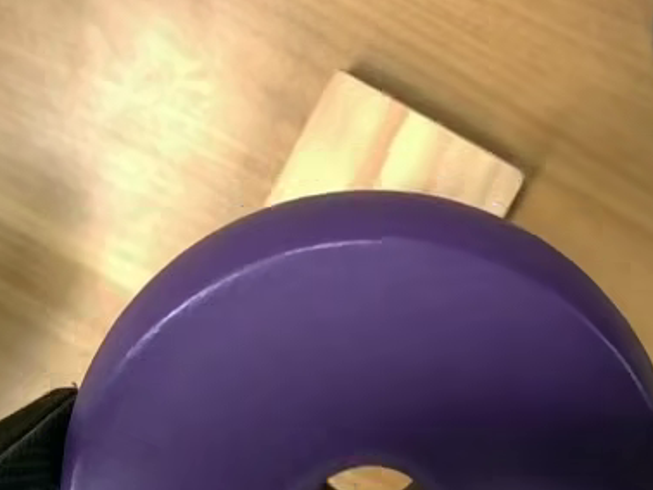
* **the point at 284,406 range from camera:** 78 mm
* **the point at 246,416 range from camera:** 78 mm
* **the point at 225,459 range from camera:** 80 mm
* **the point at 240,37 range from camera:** 271 mm
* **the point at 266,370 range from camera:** 77 mm
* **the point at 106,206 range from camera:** 297 mm
